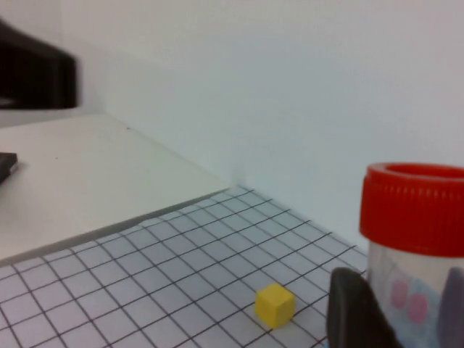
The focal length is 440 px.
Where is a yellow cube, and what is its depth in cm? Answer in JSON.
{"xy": [275, 305], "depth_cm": 51.5}
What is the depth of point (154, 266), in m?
0.628
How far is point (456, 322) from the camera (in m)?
0.108
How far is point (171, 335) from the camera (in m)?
0.514
